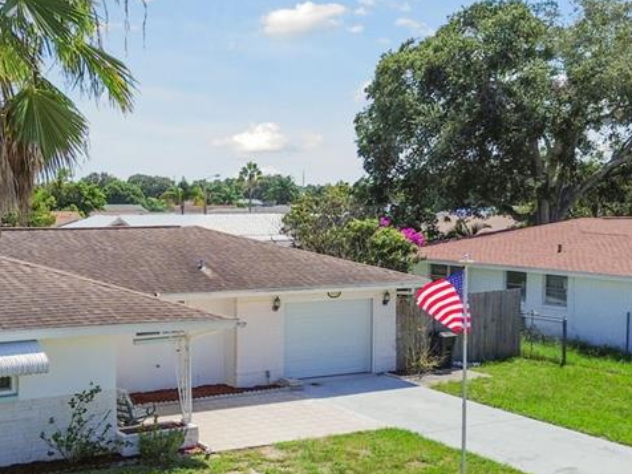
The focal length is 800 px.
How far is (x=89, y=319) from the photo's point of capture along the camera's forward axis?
1210 cm

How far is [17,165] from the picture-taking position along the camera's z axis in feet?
24.9

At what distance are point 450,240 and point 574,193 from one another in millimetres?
9039

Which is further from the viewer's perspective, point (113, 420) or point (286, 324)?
point (286, 324)

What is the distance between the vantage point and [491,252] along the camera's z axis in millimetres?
26734

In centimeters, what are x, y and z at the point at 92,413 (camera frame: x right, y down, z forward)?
(-356, 282, 1236)

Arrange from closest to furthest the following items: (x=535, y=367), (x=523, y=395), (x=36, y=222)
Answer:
1. (x=523, y=395)
2. (x=535, y=367)
3. (x=36, y=222)

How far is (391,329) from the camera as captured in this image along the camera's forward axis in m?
19.7

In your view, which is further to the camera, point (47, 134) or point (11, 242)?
point (11, 242)

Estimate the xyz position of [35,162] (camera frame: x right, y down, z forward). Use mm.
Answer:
(-2729, -722, 7577)

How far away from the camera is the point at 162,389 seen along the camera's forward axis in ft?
55.0

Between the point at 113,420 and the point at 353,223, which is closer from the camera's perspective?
the point at 113,420

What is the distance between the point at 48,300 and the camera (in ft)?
40.8

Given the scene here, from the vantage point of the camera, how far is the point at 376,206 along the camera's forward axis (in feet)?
120

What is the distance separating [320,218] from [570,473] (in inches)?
718

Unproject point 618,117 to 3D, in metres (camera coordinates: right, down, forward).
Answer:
(12.41, -4.90, 35.20)

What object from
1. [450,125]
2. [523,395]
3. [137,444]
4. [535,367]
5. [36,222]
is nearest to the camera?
[137,444]

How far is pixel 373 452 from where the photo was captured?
12.8 m

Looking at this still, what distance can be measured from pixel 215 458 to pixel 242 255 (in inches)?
300

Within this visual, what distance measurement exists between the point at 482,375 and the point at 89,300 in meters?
10.1

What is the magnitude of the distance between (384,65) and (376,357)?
20.3 meters

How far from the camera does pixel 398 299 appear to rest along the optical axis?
20.1 metres

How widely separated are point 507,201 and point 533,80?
18.2ft
